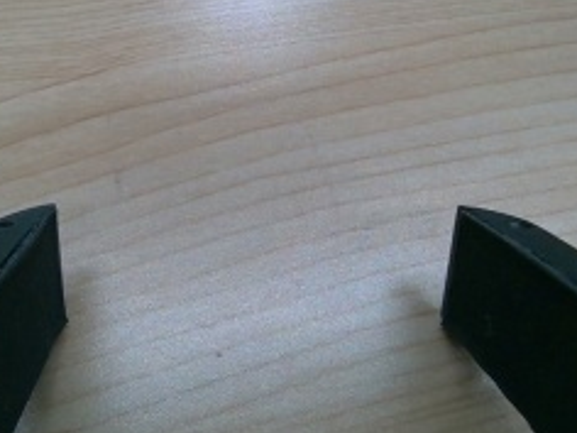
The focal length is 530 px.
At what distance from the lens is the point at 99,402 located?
0.092 m

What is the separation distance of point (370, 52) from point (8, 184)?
9.5 cm

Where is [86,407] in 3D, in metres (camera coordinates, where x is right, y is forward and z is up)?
(-0.036, 0.091, -0.034)

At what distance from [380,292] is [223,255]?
0.105 feet

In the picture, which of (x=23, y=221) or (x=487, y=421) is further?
(x=487, y=421)

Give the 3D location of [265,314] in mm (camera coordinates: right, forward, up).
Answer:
(-5, 105, -19)

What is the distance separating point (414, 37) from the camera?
0.146m

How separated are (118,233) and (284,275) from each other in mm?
36

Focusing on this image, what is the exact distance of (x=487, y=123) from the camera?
0.135m

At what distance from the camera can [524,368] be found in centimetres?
7.9

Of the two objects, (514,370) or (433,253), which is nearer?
(514,370)

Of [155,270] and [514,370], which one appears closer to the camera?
[514,370]

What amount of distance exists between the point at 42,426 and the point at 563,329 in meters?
0.082

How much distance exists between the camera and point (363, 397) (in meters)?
0.100

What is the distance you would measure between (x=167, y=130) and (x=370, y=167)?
4.7 centimetres

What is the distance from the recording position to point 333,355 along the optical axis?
0.103 metres

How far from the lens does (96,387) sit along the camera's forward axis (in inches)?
3.67

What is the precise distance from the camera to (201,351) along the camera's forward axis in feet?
0.326

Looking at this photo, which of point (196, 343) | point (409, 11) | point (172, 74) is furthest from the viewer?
point (409, 11)

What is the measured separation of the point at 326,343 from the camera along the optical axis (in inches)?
4.08

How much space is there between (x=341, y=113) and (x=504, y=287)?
6.2 centimetres

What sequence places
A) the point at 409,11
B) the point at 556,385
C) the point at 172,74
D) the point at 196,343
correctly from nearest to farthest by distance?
the point at 556,385 → the point at 196,343 → the point at 172,74 → the point at 409,11

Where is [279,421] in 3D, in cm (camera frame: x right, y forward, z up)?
(-0.2, 9.5, -3.6)
